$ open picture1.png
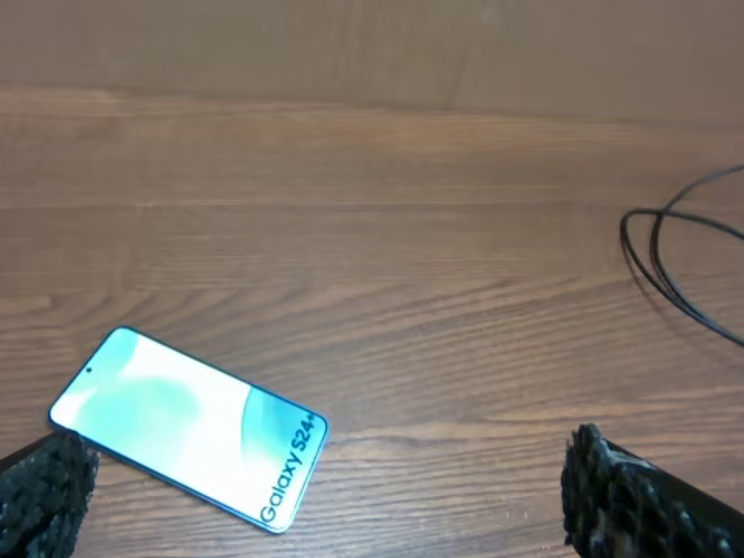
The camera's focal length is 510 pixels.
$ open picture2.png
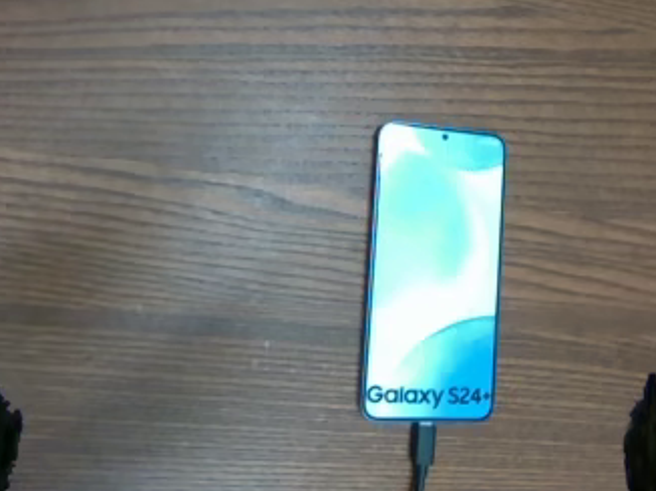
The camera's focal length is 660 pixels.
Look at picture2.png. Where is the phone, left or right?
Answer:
right
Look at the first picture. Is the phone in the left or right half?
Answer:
left
